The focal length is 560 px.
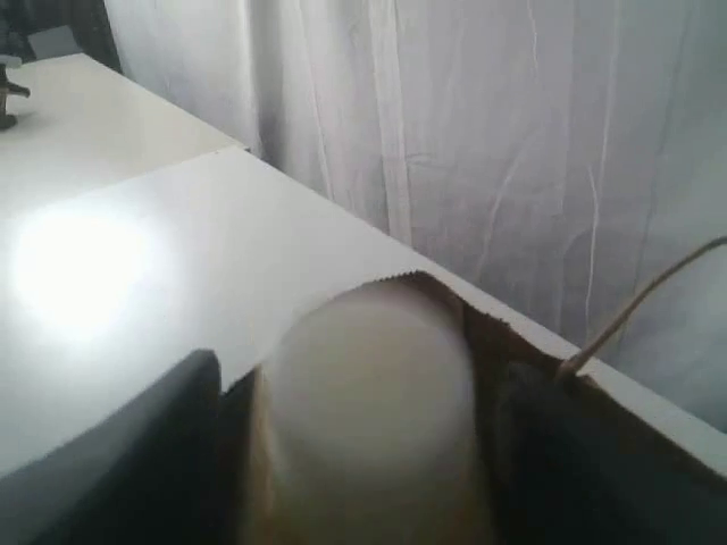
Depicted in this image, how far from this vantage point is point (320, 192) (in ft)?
3.859

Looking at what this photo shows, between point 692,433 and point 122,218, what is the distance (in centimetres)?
81.5

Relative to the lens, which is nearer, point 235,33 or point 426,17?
point 426,17

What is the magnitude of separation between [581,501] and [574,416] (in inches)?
0.58

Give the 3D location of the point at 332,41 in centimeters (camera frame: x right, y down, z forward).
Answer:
(-4.8, -33.5, 90.8)

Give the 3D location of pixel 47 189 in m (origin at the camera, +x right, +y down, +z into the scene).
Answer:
(-0.582, -0.111, 1.045)

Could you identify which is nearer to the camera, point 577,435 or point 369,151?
point 577,435

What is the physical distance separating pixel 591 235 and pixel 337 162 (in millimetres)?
532

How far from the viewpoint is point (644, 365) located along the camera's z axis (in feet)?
2.173

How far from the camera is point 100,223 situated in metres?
0.895

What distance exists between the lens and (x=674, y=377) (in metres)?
0.625

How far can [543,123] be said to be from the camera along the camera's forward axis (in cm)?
63.7

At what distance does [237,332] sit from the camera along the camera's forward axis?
623mm

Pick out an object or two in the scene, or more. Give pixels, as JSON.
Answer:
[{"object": "orange-yellow bottle", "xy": [364, 375]}]

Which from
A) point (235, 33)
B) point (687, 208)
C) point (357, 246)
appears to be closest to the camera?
point (687, 208)

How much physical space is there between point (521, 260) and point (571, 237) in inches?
4.09

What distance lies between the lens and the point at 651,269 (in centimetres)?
60.6

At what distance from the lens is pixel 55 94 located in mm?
1665
